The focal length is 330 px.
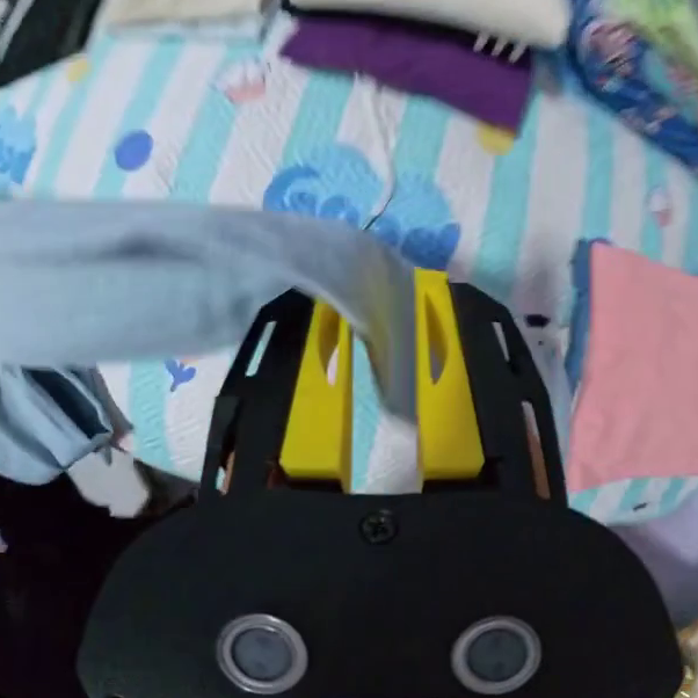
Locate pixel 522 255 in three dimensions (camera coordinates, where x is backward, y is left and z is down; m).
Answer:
(-0.359, -0.215, -0.110)

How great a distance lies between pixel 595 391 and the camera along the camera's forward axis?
0.998 ft

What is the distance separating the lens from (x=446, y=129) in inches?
12.92

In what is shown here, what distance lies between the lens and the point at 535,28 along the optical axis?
7.09 inches

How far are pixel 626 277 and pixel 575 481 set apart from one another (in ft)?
0.815

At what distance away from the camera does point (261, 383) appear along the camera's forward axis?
0.273 ft

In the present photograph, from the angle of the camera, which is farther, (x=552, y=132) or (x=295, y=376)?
(x=552, y=132)

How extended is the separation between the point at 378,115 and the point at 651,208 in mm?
447

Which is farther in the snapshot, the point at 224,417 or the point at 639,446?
the point at 639,446

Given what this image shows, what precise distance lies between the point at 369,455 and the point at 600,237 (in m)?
0.429

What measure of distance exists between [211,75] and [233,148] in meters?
0.120

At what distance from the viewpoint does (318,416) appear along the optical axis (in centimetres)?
7.6

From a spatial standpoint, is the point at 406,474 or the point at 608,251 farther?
the point at 406,474

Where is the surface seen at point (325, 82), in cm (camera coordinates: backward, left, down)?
(-31.6, 3.9, -32.0)

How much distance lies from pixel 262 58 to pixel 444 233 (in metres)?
0.330

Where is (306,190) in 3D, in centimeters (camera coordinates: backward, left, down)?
(-34.7, 5.2, -17.9)

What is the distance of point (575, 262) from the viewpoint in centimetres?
35.6

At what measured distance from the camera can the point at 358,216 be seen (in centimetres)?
35.2

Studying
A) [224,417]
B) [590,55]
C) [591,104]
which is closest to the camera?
[224,417]

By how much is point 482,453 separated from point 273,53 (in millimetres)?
477

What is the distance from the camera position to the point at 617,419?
11.90 inches

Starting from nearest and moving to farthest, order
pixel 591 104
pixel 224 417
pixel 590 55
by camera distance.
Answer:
pixel 224 417 < pixel 590 55 < pixel 591 104

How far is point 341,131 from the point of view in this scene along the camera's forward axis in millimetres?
332
